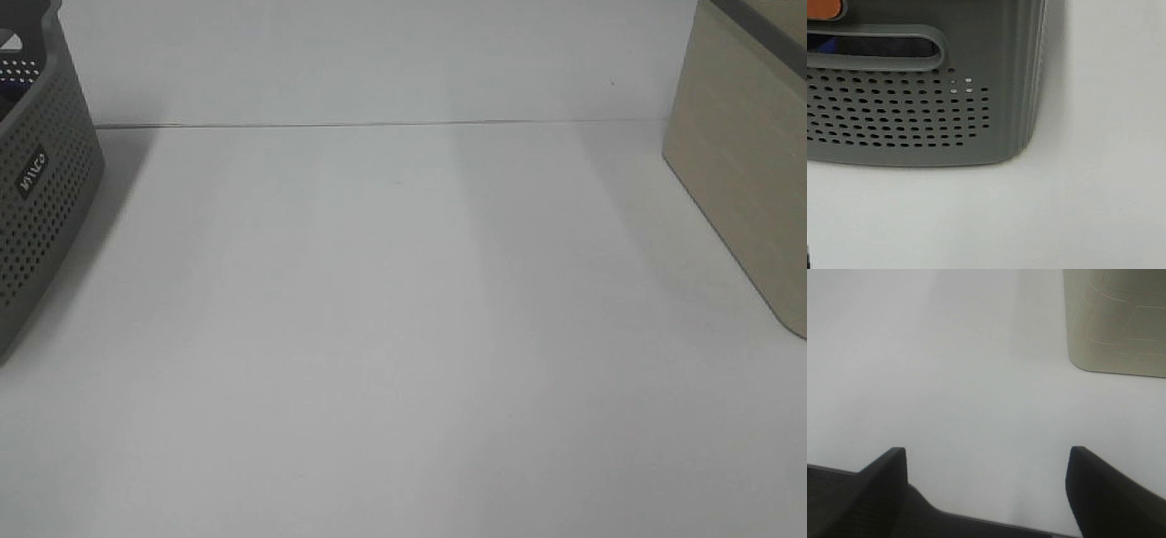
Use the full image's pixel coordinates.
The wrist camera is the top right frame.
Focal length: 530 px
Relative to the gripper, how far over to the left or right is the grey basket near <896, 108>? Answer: Left by 82mm.
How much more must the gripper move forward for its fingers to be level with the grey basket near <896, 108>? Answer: 242mm.
